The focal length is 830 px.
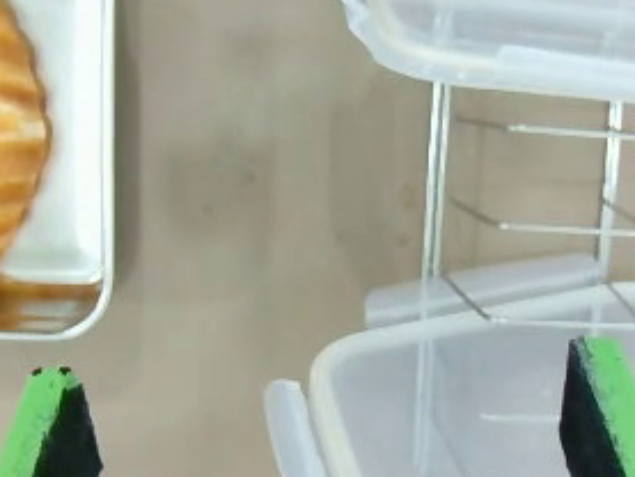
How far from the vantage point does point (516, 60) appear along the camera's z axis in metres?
0.243

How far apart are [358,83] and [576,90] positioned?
0.546ft

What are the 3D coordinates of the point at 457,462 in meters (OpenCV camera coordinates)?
(0.053, 0.087, 0.314)

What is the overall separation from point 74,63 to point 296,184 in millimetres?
125

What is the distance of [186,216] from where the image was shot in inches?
16.11

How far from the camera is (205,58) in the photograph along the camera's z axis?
0.393 meters

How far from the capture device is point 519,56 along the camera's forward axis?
242 millimetres

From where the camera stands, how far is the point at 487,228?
414 millimetres

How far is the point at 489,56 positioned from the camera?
0.244 meters

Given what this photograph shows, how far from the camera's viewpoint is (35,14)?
386 millimetres

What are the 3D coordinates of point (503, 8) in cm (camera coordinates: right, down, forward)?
(8.7, -10.7, 37.5)

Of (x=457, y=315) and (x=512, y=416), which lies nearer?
(x=512, y=416)

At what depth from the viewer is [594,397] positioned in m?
0.117

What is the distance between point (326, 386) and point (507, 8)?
0.630ft

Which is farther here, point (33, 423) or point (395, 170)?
point (395, 170)

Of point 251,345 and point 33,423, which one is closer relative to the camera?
point 33,423

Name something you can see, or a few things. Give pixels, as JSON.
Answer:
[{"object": "clear lids", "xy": [599, 49]}]

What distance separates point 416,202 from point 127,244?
14.5cm
